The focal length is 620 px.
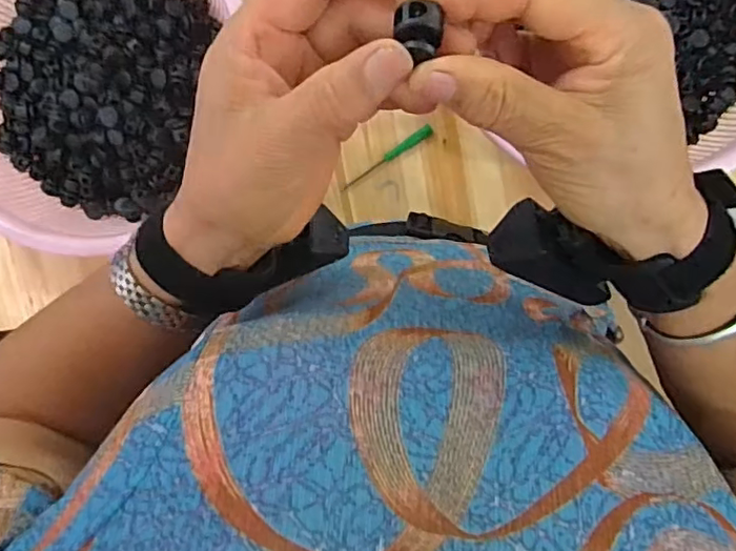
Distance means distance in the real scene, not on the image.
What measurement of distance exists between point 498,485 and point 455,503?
17mm

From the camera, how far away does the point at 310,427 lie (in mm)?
217

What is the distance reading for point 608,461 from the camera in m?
0.220

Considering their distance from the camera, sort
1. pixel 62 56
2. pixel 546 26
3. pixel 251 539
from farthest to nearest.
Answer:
1. pixel 62 56
2. pixel 546 26
3. pixel 251 539

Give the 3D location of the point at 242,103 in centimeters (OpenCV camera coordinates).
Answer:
(-4.7, -6.4, 23.1)

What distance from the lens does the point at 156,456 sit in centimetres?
21.4

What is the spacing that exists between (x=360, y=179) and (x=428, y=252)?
208 mm

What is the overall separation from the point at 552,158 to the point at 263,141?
104 mm

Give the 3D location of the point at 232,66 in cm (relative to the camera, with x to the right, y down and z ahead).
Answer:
(-5.0, -7.7, 22.9)

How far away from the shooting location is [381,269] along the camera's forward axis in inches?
14.23

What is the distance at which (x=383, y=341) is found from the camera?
10.27 inches

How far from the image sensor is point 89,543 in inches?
7.55

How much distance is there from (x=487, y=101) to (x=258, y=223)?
0.102 metres

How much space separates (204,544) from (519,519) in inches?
3.87

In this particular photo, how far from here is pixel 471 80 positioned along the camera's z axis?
0.682 feet

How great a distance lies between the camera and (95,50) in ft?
1.740

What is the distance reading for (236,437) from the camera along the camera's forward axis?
21.4 centimetres

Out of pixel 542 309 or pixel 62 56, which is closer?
pixel 542 309

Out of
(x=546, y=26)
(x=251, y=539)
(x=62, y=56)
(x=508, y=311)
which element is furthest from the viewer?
(x=62, y=56)

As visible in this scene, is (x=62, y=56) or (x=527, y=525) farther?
(x=62, y=56)

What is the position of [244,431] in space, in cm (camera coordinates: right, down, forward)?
(-4.3, 5.4, 21.6)

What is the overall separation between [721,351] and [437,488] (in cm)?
16.6

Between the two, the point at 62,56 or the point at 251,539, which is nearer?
the point at 251,539
